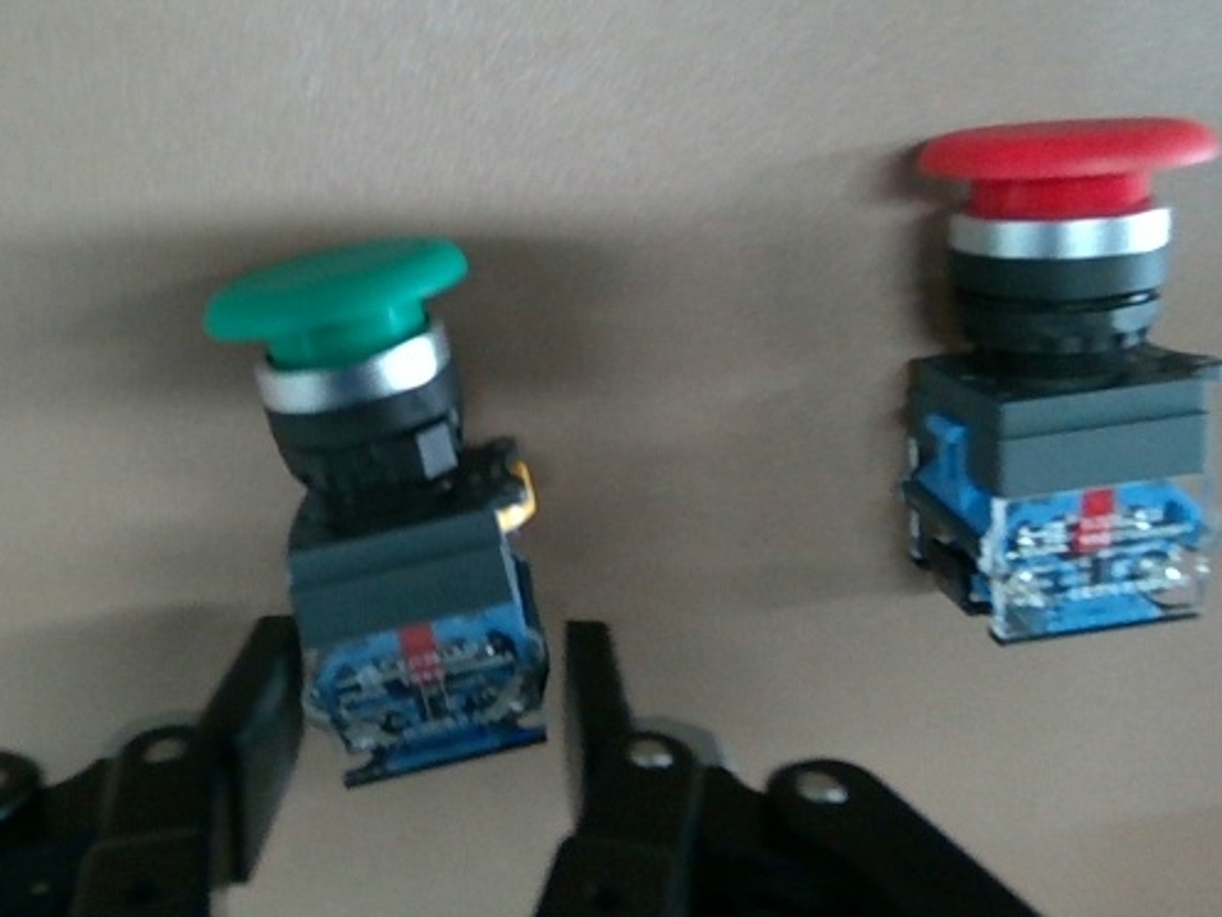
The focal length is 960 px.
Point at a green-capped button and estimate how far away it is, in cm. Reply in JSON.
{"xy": [336, 297], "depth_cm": 13.5}
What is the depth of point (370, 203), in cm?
15.7
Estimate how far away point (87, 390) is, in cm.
16.0
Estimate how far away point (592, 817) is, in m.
0.103
